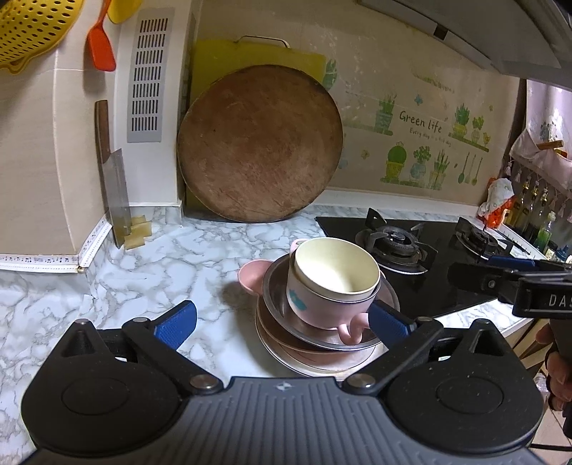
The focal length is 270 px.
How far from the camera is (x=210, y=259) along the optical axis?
0.511m

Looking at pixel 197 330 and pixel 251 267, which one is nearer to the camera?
pixel 197 330

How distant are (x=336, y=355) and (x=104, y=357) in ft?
1.004

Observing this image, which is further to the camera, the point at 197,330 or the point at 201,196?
the point at 201,196

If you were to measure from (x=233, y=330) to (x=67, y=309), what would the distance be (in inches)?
11.29

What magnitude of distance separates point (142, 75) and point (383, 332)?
59.0cm

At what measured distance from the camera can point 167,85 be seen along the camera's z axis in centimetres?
44.7

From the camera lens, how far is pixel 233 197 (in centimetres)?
61.2

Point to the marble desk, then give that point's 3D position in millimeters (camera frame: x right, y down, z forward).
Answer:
(143, 265), at (-266, 52, 461)

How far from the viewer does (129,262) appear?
0.462 m

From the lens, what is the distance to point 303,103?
0.530 metres

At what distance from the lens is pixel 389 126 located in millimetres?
746

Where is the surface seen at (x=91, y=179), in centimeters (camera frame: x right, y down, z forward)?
(-34.3, -10.5, 38.2)

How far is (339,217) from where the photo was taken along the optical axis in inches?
29.98

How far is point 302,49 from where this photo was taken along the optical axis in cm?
58.2

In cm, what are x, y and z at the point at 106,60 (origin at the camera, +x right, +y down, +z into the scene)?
(-28.9, -29.1, 29.3)

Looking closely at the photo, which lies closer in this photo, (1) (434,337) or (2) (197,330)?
(1) (434,337)

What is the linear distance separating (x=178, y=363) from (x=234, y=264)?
44.7 cm
